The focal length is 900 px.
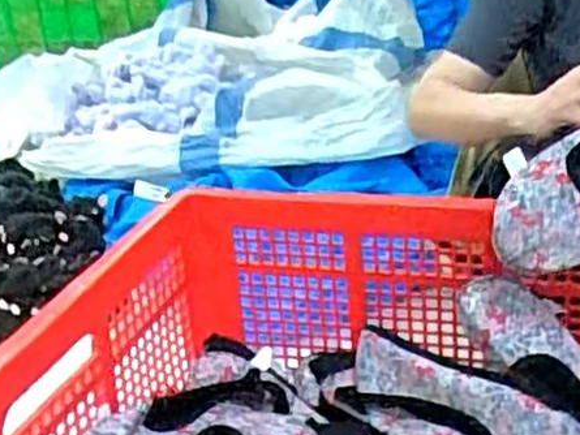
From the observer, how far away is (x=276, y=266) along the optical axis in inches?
41.04

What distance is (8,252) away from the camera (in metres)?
2.044

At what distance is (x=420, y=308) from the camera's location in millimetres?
1005

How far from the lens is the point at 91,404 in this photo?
34.03 inches

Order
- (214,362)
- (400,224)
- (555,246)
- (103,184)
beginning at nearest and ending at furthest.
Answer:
(555,246) → (400,224) → (214,362) → (103,184)

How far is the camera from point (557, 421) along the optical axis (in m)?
0.874

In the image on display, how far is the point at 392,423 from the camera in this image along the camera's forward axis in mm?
959

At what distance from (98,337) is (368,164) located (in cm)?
147.4

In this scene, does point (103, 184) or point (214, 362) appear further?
point (103, 184)

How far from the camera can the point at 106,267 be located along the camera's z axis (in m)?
0.891

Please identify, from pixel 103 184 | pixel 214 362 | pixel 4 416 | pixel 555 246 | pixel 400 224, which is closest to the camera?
pixel 4 416

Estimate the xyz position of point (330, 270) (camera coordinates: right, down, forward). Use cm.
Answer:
(4.6, 6.0, 101.9)

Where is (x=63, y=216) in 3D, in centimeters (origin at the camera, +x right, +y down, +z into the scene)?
(-51.8, -0.1, 208.1)

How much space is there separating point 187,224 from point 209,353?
15.2 cm

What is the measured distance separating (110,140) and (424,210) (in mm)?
1926

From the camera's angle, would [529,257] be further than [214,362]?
No

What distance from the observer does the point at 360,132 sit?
2314 mm

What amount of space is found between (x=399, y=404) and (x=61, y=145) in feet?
6.635

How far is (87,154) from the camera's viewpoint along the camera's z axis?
2725 mm

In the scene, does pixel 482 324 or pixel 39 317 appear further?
pixel 482 324

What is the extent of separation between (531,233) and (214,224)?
37.1cm

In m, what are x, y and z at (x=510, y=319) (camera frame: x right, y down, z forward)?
(0.215, 0.100, 0.876)

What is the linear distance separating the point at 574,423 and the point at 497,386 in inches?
3.22
